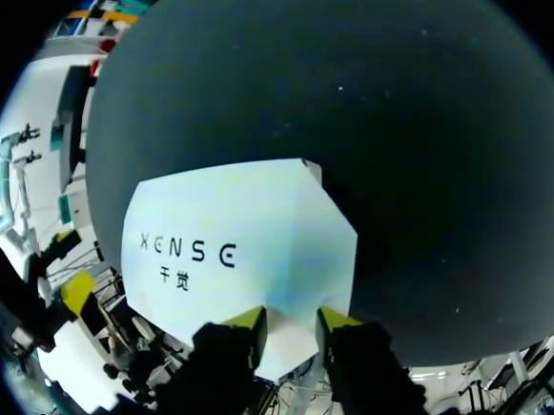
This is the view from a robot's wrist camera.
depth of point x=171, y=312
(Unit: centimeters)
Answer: 15.4 centimeters
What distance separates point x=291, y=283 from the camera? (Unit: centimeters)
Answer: 10.4 centimeters
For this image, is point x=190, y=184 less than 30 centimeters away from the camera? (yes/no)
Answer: yes
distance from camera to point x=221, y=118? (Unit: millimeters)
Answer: 179 millimeters
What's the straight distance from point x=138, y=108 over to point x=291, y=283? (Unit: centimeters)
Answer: 34.3 centimeters
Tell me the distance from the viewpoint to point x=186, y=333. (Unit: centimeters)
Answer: 14.4 centimeters
